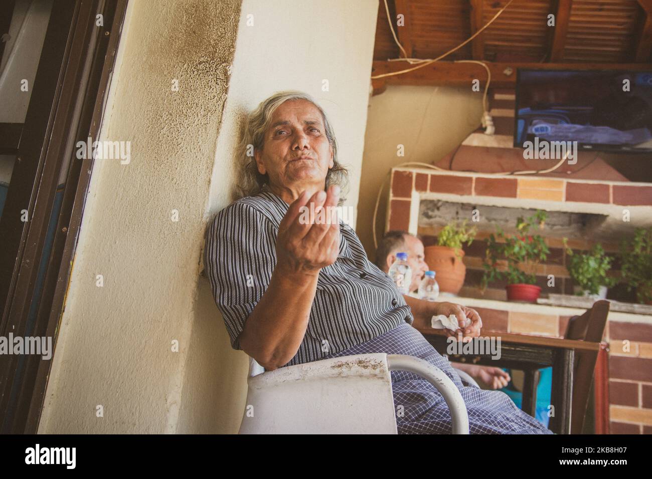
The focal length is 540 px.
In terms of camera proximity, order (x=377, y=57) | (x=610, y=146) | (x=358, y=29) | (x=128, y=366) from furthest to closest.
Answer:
(x=377, y=57), (x=610, y=146), (x=358, y=29), (x=128, y=366)

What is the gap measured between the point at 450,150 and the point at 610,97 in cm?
108

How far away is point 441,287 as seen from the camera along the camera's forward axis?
340 cm

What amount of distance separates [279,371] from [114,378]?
1.15ft

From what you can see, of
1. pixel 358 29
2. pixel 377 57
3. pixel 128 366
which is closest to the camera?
pixel 128 366

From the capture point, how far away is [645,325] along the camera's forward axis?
10.5 feet

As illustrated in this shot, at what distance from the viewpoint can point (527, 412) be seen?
77.4 inches

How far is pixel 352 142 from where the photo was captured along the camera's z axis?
229 centimetres

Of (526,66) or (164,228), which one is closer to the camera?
(164,228)

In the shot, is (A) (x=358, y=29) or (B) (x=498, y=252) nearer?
(A) (x=358, y=29)

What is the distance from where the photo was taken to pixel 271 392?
988 millimetres

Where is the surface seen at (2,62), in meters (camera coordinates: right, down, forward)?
(-0.65, -0.35, 1.08)

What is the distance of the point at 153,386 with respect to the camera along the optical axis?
1.04 meters

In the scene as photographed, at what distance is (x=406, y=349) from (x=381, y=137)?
10.2 feet

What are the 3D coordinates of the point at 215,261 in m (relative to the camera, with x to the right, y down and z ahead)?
(-0.21, 0.04, 1.04)

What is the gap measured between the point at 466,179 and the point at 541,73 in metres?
0.88

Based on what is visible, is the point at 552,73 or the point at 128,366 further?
the point at 552,73

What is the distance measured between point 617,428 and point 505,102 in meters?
2.23

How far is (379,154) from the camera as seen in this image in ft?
13.3

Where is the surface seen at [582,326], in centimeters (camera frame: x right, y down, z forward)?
(83, 28, 175)

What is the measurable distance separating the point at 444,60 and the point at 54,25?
3374 millimetres

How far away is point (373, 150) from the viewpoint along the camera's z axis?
160 inches

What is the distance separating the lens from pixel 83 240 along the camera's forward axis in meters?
1.15
